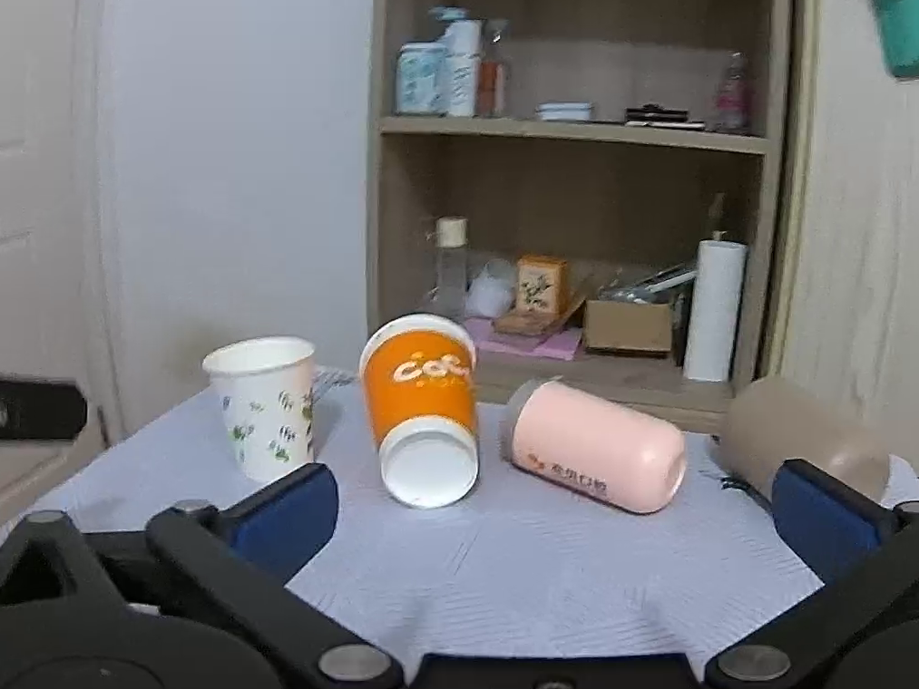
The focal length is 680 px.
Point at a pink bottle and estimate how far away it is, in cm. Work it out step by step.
Pixel: (604, 450)
Opposite edges: (506, 413), (681, 478)
Size in the image = √((681 - 506)² + (478 - 413)²) = 187 px
True size ≈ 12.0 cm
Distance from the camera = focal length · true size / size in the image = 680 · 12.0 / 187 = 43.6 cm
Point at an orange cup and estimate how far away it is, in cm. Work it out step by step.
Pixel: (417, 364)
Opposite edges: (368, 412), (475, 409)
Size in the image = √((475 - 368)² + (412 - 409)²) = 107 px
True size ≈ 7.1 cm
Distance from the camera = focal length · true size / size in the image = 680 · 7.1 / 107 = 45.1 cm
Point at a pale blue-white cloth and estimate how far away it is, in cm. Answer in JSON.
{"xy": [523, 568], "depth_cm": 35.4}
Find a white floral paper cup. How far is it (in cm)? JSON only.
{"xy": [261, 381], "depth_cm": 38.2}
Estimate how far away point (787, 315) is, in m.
0.697
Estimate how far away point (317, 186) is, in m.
1.193
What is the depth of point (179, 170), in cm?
123.6
